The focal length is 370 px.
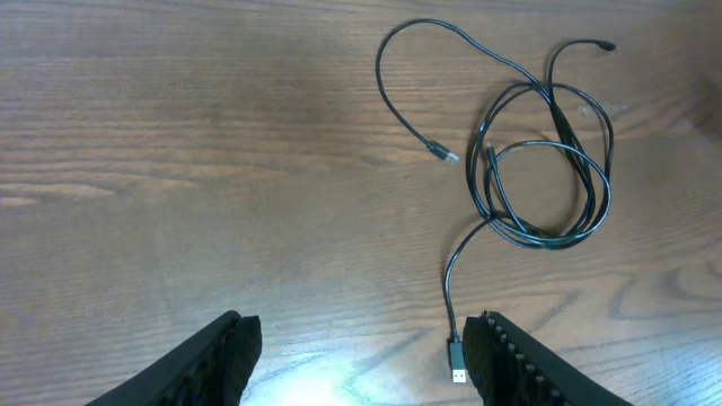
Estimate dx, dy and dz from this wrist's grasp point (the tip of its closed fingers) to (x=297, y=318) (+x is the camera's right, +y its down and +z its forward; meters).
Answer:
(-0.064, 0.078, 0.260)

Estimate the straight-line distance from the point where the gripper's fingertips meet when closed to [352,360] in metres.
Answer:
0.291

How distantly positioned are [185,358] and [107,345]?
1.069 ft

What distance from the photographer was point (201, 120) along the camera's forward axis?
0.370 metres

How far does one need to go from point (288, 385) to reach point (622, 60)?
61.0cm

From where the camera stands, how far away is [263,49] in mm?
400

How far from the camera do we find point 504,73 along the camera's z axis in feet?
1.540

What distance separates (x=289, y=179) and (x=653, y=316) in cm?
47.1

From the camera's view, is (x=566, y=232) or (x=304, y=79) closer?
(x=304, y=79)

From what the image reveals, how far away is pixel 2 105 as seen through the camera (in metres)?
0.332

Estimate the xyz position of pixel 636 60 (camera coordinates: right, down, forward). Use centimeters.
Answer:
(39.9, -20.9, 52.9)

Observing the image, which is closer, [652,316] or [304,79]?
[304,79]

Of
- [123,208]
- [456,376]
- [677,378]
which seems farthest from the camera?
[677,378]

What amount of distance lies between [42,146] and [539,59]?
571 mm

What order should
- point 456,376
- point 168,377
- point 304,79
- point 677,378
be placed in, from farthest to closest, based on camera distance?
point 677,378, point 304,79, point 456,376, point 168,377

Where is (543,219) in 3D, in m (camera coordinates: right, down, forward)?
(0.216, 0.019, 0.440)

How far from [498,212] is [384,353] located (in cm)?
20.5

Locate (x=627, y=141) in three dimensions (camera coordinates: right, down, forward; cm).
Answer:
(36.0, -8.5, 49.5)

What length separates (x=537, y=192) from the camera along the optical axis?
44.6cm

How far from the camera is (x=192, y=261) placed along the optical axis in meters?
0.344

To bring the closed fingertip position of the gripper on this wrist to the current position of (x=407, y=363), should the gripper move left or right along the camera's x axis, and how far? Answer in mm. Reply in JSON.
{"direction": "right", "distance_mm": 45}

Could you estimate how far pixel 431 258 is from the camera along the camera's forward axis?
1.307 feet

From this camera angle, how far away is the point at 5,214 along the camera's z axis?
31.7 cm

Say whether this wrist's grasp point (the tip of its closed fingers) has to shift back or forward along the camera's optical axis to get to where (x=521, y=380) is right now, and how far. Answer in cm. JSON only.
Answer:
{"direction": "back", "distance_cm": 2.2}

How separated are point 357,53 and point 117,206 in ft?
0.972

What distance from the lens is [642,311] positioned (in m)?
0.447

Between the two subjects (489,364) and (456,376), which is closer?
(489,364)
